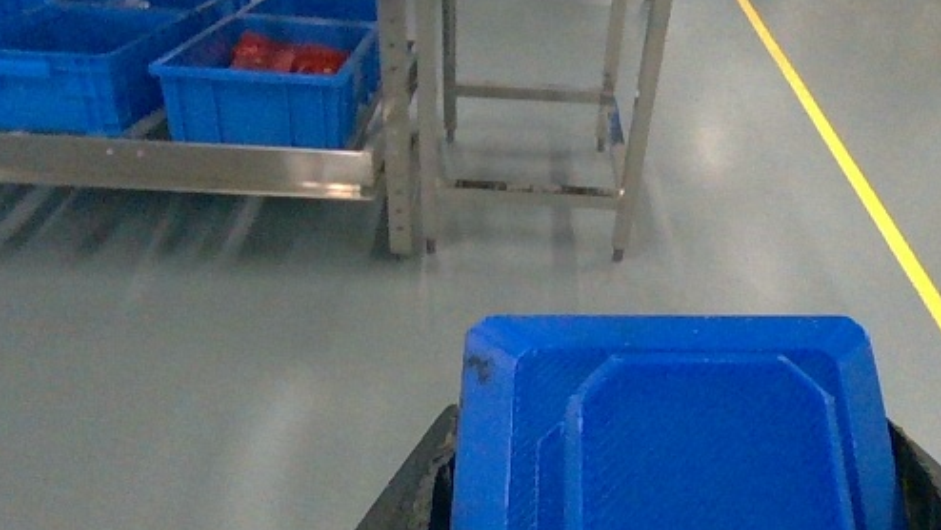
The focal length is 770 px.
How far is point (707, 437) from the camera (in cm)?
7.4
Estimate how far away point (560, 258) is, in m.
1.930
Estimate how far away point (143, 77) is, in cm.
160.0
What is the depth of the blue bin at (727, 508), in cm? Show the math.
Actual span ≈ 4.3 cm
Edges: (454, 508), (901, 508)
Span in pixels = 901 − 454 = 447 px
Depth = focal length × actual span / span in pixels = 770 × 4.3 / 447 = 7.4 cm
